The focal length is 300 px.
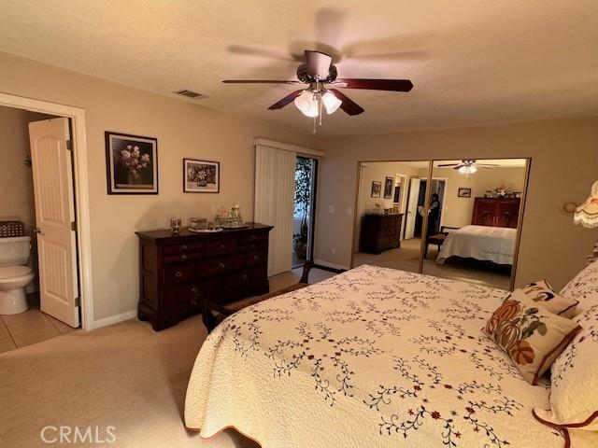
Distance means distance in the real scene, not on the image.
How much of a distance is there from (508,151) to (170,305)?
4452 millimetres

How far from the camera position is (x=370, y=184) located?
5.18m

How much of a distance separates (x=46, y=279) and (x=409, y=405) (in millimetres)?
3716

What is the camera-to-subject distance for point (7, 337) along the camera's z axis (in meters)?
2.73

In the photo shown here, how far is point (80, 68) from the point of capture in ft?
8.31

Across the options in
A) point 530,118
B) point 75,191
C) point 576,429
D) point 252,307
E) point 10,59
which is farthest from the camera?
point 530,118

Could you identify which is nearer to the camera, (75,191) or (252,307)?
(252,307)

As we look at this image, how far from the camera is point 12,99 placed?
230cm

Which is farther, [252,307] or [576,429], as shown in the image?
[252,307]

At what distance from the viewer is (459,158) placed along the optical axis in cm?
420

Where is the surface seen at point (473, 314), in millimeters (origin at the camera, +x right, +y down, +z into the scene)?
(1106, 572, 1894)

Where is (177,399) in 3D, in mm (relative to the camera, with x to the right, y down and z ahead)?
(-848, 1218, 2074)

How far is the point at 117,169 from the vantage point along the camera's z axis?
2.96 metres

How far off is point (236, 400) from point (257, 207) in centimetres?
314

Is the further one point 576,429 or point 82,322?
point 82,322

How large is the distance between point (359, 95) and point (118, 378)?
3210 millimetres

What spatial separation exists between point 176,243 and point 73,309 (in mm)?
1176

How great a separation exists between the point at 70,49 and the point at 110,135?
0.83 meters

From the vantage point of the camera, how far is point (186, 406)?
1745mm

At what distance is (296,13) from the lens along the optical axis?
1.61m

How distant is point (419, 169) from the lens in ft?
15.1

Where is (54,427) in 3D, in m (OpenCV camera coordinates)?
(-1.48, 1.23, 1.80)

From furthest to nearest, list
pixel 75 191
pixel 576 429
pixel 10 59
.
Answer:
pixel 75 191
pixel 10 59
pixel 576 429
